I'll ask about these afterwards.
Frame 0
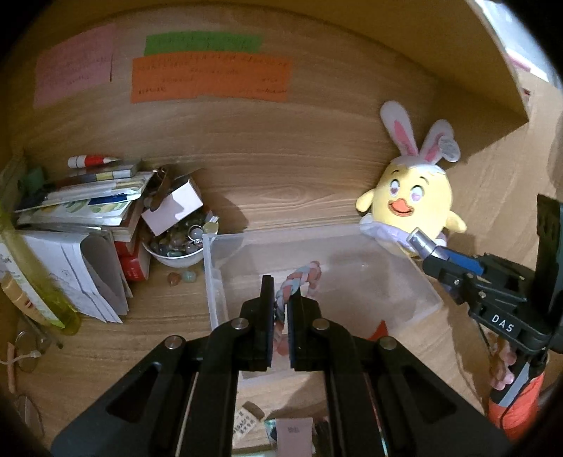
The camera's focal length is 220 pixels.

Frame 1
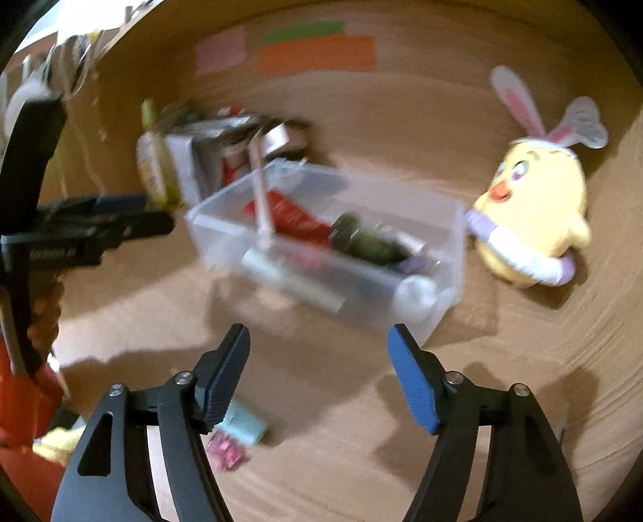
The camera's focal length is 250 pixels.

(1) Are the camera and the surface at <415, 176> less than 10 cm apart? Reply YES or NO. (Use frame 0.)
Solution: NO
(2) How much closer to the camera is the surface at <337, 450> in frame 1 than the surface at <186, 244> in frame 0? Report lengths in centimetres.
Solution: 10.1 cm
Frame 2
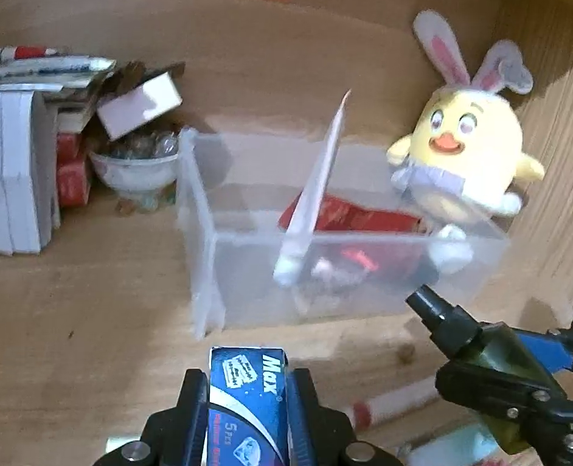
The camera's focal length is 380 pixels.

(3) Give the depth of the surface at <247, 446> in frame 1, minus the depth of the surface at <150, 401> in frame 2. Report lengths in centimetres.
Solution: -3.8 cm
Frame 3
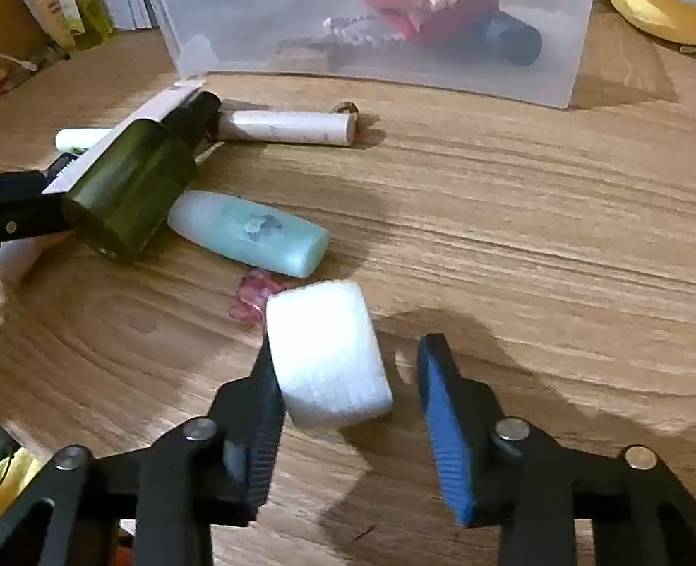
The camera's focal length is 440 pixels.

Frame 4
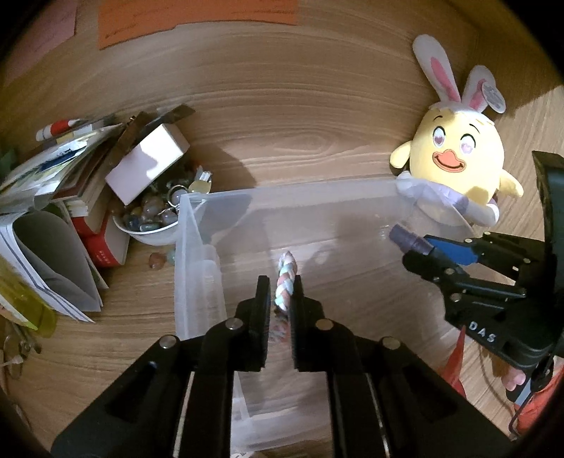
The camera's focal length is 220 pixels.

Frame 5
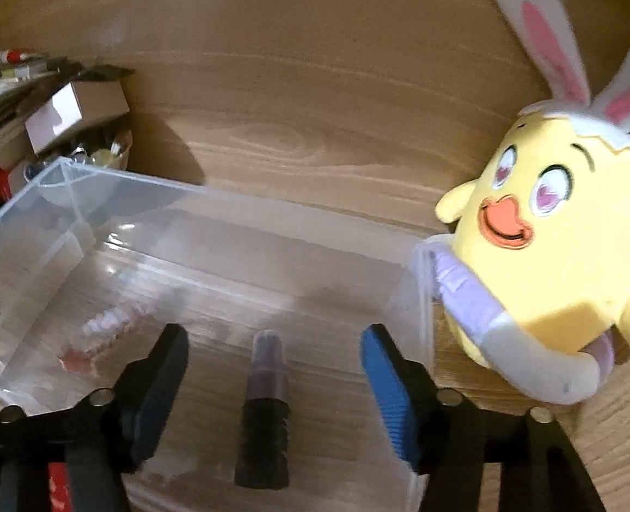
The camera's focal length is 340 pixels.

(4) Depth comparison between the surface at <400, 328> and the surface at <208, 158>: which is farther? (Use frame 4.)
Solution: the surface at <208, 158>
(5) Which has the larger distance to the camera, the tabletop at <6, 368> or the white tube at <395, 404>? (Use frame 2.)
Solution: the white tube
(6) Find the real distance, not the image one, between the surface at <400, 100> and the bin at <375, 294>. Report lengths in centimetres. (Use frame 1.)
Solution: 29.8 cm
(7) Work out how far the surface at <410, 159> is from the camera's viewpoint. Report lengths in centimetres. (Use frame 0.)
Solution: 31.7 cm
